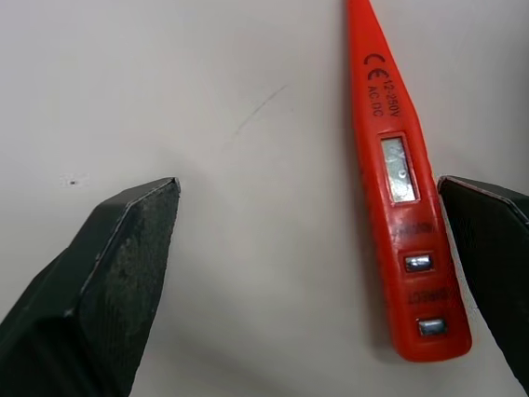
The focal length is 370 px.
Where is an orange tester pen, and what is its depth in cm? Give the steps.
Position in the image: (396, 164)
Opposite edges: (360, 162), (426, 147)
Apparent size = √((426 - 360)² + (162 - 147)²) = 68 px
True size ≈ 1.8 cm
Depth = focal length · true size / apparent size = 370 · 1.8 / 68 = 9.8 cm
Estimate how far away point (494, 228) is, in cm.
7.4
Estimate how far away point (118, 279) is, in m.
0.064
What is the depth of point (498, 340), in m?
0.072
